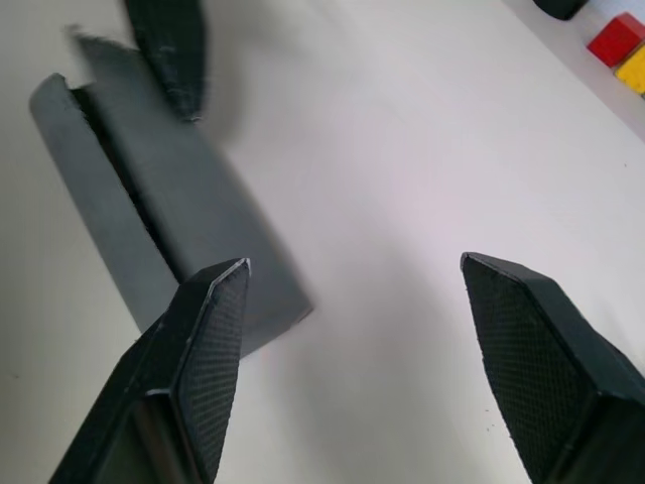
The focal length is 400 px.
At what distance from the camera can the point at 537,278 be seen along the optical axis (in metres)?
0.075

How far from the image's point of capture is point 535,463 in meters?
0.068

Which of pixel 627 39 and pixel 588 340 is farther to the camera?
pixel 627 39

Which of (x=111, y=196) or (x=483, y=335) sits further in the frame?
(x=111, y=196)

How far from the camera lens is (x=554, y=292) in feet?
0.235

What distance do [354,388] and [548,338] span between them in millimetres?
129

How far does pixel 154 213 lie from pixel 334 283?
9.5cm

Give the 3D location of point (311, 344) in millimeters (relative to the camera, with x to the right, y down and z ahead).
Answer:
(-3, 48, 187)

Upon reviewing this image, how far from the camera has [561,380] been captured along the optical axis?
0.061 metres

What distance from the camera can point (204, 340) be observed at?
0.068 meters

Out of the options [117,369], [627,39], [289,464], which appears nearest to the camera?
[117,369]

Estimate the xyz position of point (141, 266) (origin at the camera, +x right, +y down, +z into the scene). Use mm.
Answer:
(-68, 10, 153)

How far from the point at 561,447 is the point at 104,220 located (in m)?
0.165

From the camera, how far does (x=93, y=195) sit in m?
0.164

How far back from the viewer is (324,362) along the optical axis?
18.4cm

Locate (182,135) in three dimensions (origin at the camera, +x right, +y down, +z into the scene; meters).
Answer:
(-0.061, -0.048, 0.180)

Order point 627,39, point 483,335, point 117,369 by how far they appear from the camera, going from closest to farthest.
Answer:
point 117,369 < point 483,335 < point 627,39

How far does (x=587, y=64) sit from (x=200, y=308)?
565 millimetres

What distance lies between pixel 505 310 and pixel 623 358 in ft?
0.070

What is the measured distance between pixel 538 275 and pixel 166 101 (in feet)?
0.564

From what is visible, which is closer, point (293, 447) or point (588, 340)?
point (588, 340)

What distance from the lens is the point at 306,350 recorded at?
185 millimetres

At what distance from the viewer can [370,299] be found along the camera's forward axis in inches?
8.24
